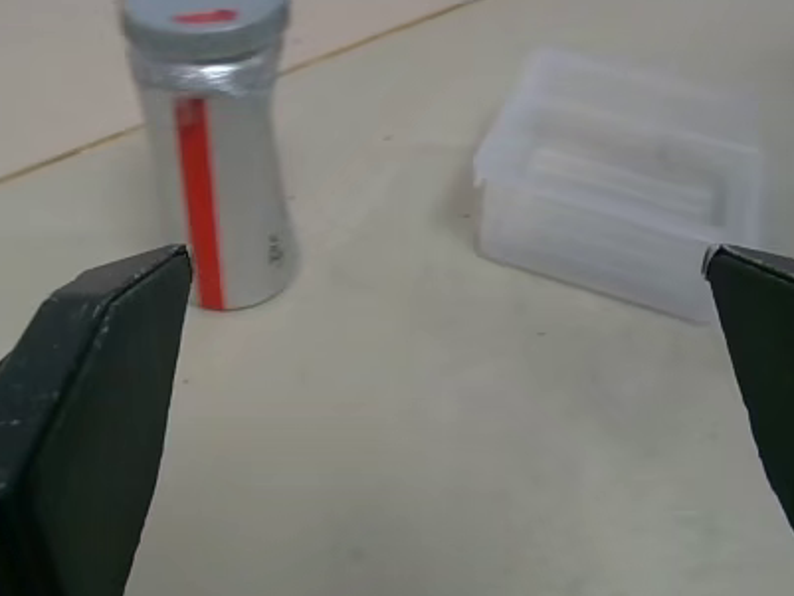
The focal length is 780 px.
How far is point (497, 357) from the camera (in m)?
0.26
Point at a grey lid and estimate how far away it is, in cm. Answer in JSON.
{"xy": [195, 8], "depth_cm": 22.5}
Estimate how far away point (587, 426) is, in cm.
23.6
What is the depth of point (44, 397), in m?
0.06
